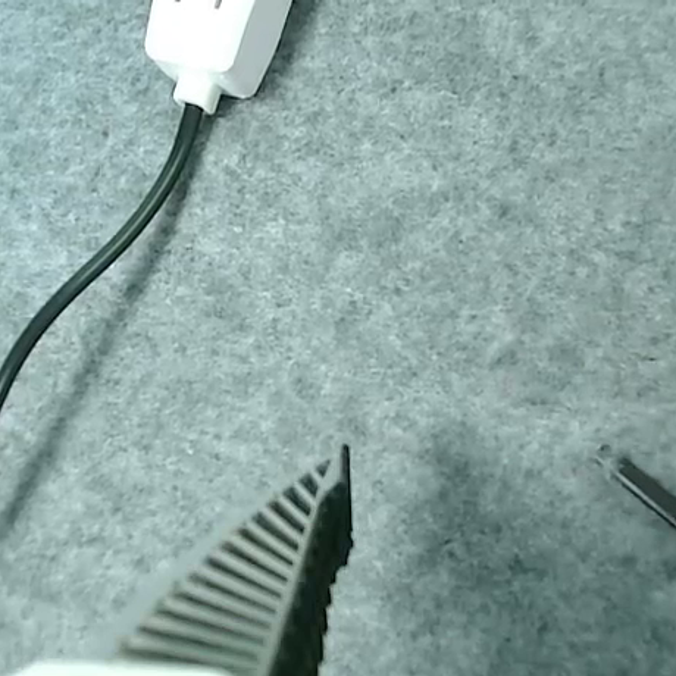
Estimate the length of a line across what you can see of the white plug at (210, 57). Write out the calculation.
Real size ≈ 3.3 cm
Opposite edges: (149, 57), (272, 57)
Apparent size = 272 − 149 = 123 px
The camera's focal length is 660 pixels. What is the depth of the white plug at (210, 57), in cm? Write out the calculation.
Depth = focal length × real size ÷ apparent size = 660 × 3.3 ÷ 123 = 17.7 cm
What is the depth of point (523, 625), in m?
0.141
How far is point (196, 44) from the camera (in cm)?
17.5
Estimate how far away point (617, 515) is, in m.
0.144
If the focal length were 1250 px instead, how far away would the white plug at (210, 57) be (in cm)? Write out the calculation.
Depth = focal length × real size ÷ apparent size = 1250 × 3.3 ÷ 123 = 33.5 cm
